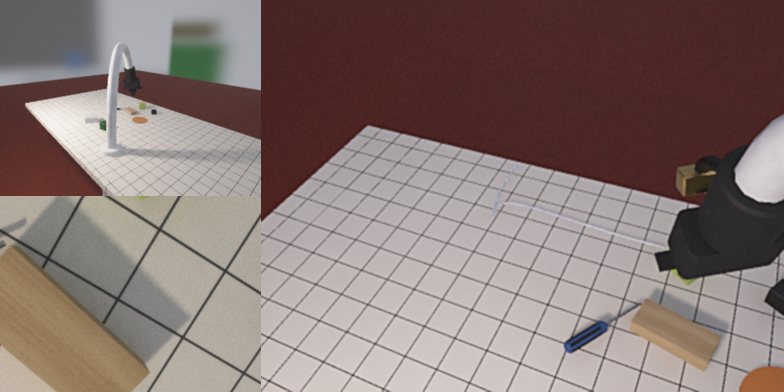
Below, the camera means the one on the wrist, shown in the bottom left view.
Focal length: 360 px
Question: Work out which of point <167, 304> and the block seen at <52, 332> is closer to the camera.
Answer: the block seen at <52, 332>

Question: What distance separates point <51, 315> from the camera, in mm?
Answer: 178 millimeters

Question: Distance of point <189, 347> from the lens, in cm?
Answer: 21.3 centimeters

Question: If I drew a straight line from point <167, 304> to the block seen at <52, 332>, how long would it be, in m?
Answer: 0.068 meters

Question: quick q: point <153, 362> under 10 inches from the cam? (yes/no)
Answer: yes

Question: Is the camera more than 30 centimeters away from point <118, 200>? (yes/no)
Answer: no

